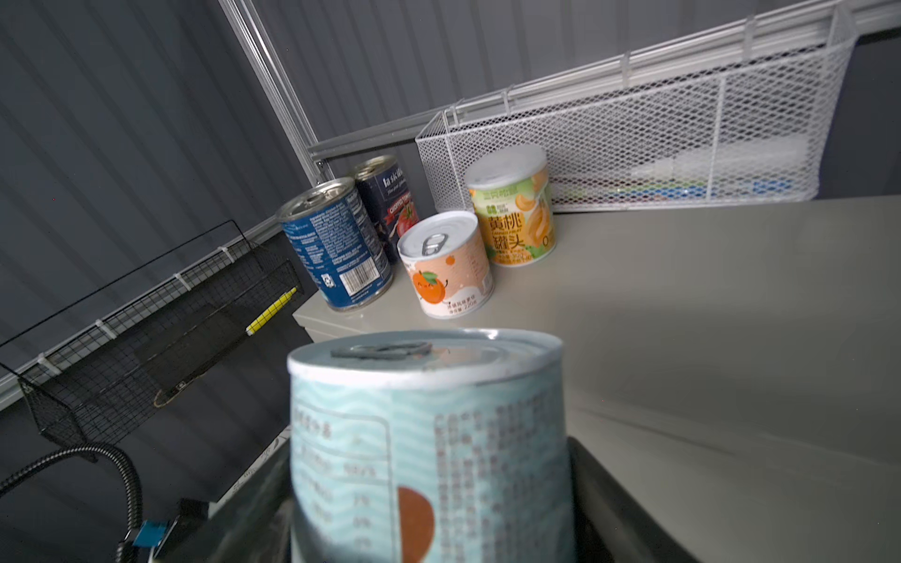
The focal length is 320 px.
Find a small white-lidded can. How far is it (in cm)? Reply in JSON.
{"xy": [442, 247], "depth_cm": 26.1}
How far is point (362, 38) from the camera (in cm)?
53.5
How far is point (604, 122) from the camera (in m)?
0.296
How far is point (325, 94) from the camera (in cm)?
65.5
